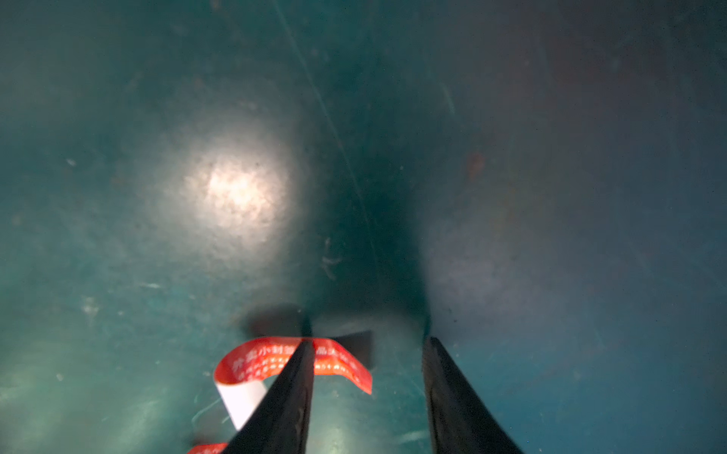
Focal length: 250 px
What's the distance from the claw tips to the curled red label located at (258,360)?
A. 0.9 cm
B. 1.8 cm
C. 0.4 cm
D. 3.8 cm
D.
